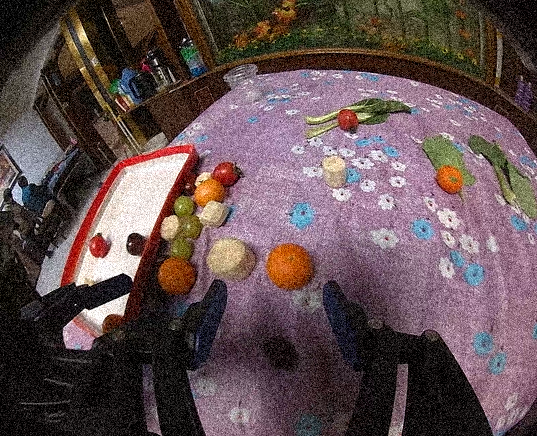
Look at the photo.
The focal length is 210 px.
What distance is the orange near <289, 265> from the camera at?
5.9 inches

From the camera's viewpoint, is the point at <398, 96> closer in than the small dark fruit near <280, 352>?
No

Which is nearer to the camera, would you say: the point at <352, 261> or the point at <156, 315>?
The point at <156, 315>

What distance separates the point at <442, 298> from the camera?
4.9 inches

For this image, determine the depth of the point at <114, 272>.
8.4 inches

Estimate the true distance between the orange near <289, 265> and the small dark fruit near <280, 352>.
2.7 inches

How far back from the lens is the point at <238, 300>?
6.7 inches

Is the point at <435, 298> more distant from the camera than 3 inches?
Yes

